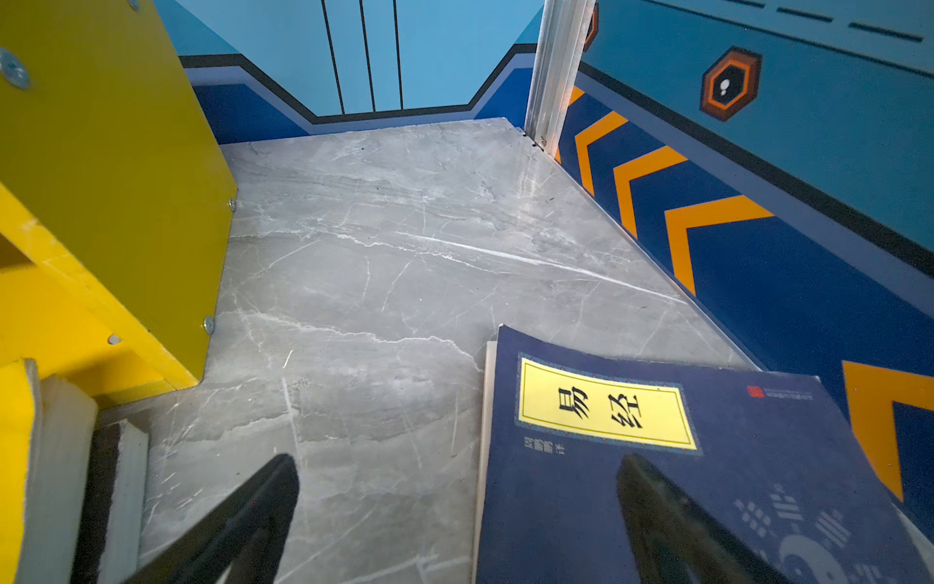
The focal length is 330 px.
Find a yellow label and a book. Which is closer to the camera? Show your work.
Yellow label: at (569, 402), depth ≈ 17.3 cm
Book: at (656, 473), depth ≈ 8.0 cm
Depths: 8.0 < 17.3
Closer: book
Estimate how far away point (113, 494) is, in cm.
13.2
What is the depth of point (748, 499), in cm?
14.8
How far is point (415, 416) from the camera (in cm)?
17.9
